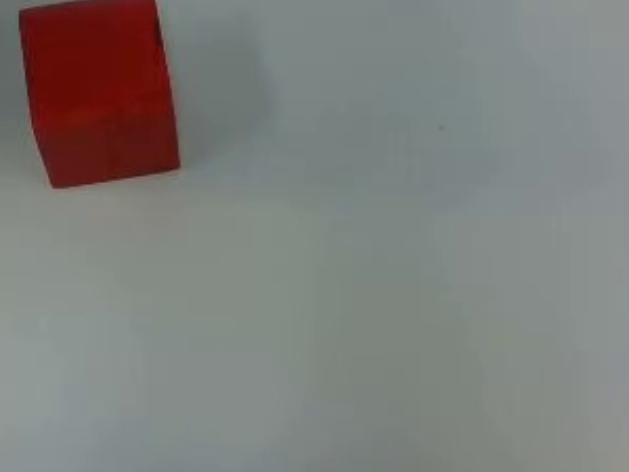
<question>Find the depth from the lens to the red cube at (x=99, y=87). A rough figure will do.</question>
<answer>17 in</answer>
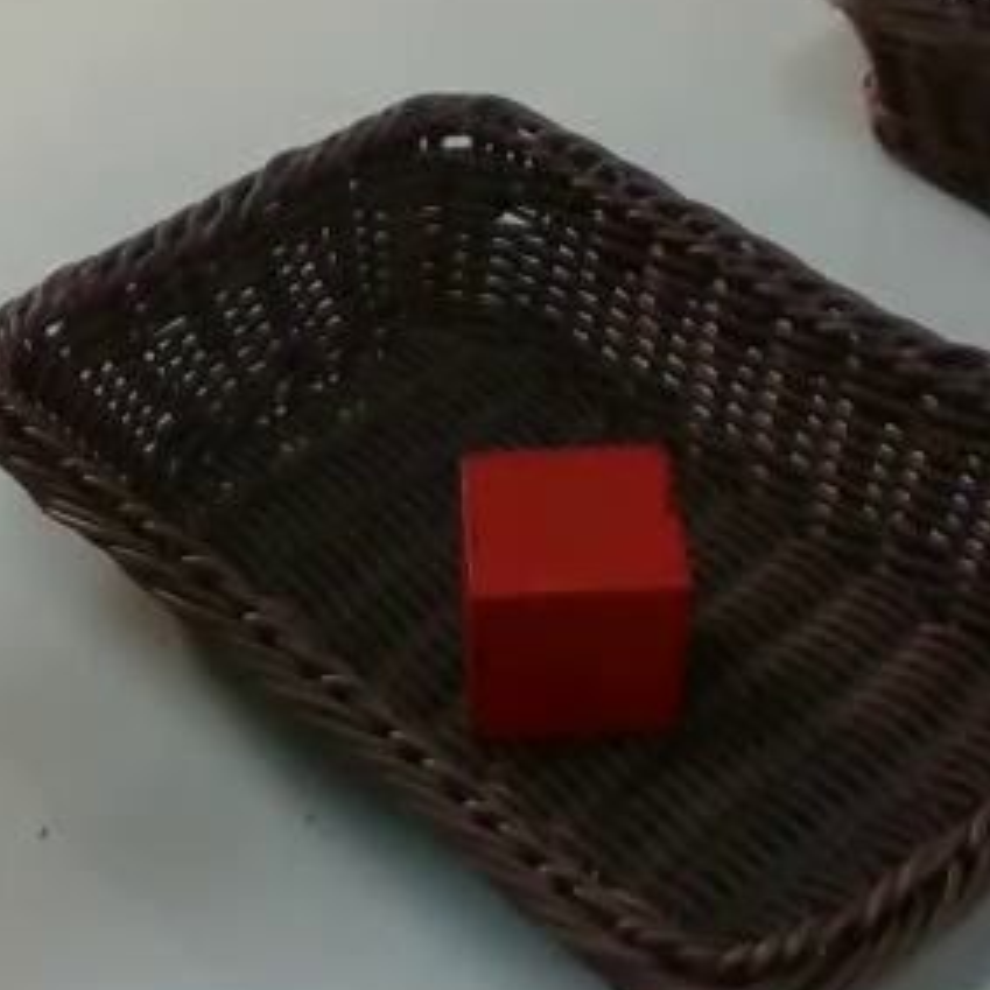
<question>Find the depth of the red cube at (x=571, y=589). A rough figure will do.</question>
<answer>19 in</answer>
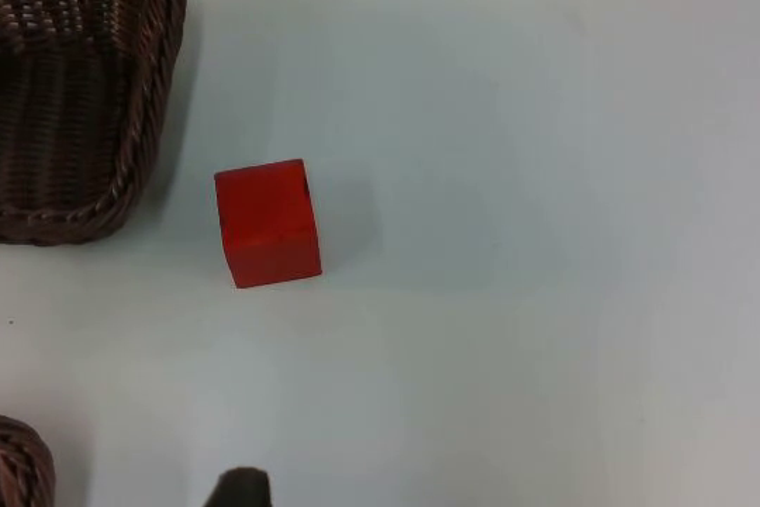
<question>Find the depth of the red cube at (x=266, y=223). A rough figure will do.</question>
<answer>18 in</answer>
